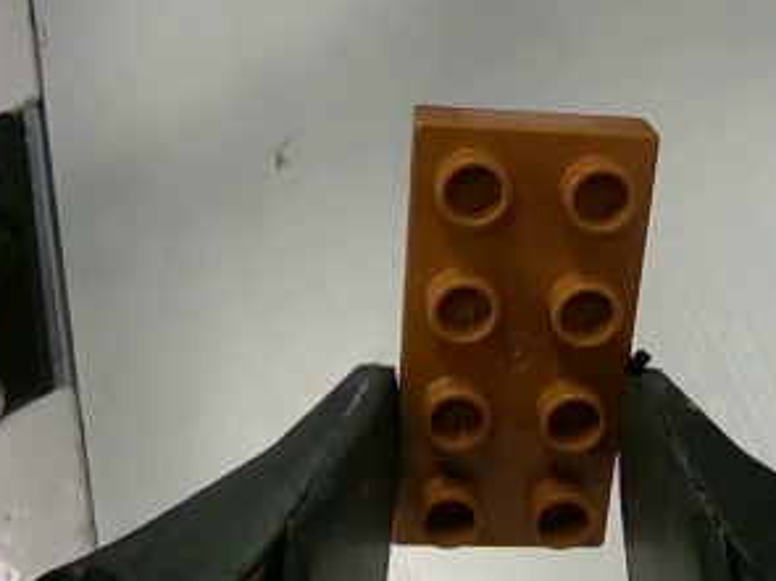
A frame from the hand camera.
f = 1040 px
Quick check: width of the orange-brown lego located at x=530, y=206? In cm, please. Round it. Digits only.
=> 3
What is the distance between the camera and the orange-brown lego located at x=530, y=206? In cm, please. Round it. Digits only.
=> 13
